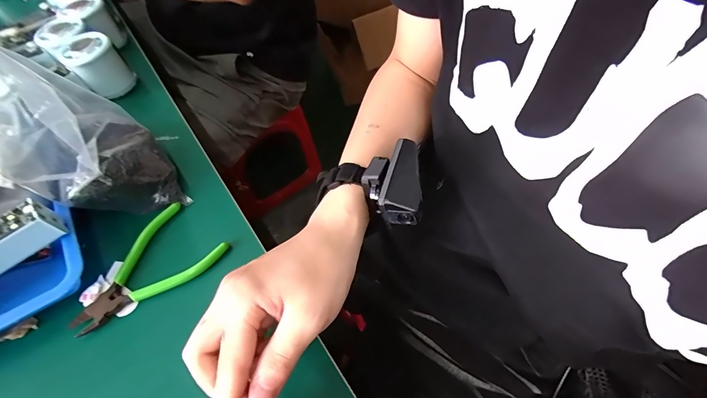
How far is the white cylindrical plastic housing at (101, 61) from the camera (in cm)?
40.9
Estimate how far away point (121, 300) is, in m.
0.282
